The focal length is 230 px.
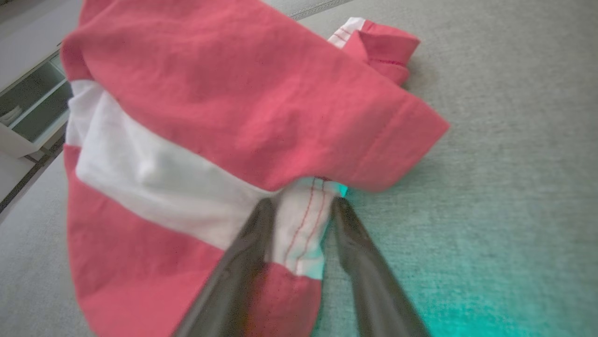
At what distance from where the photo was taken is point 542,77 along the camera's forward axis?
95 mm

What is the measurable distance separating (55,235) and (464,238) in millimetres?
314

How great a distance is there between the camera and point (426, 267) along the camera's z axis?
0.255ft

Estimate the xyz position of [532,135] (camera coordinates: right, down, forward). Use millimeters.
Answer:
(90, -20, 85)

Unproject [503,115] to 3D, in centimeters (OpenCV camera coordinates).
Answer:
(8.5, -3.0, 9.3)

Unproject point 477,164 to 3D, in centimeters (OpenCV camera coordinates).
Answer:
(6.9, -0.9, 8.8)

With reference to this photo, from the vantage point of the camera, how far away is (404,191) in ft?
0.306

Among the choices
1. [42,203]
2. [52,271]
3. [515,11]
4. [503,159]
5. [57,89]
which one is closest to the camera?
[503,159]

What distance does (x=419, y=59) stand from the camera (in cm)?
13.1

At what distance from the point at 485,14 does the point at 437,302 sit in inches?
6.66

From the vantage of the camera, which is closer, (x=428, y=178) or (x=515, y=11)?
(x=428, y=178)

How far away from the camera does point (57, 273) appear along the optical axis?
17.3 cm

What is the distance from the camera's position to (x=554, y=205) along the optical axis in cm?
7.1

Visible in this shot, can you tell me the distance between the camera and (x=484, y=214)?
0.257ft

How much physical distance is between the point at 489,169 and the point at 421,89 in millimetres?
56

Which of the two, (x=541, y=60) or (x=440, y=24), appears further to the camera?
(x=440, y=24)

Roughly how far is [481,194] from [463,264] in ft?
0.088

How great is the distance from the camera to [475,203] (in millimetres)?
81

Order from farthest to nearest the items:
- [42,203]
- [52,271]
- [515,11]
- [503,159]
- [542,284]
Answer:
1. [42,203]
2. [52,271]
3. [515,11]
4. [503,159]
5. [542,284]

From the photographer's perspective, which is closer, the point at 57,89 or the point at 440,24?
the point at 440,24

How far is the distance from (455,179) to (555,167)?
3.2 centimetres

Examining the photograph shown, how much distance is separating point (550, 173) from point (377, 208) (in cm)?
6.0

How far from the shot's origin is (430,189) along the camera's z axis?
90 millimetres
